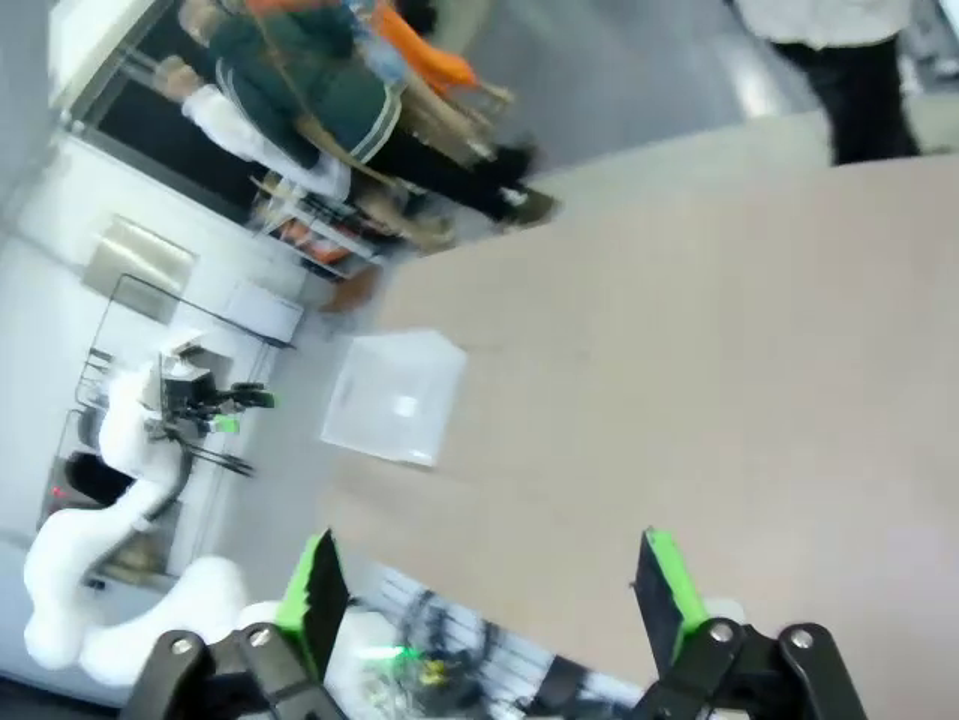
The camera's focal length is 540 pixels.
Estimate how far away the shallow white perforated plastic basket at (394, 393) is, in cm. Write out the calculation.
Actual span ≈ 23.6 cm
Edges: (376, 455), (413, 330)
Span in pixels = √((413 - 376)² + (455 - 330)²) = 130 px
Depth = focal length · actual span / span in pixels = 540 · 23.6 / 130 = 98.0 cm
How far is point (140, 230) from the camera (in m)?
3.230
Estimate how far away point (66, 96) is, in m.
2.488
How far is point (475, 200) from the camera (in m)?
2.260
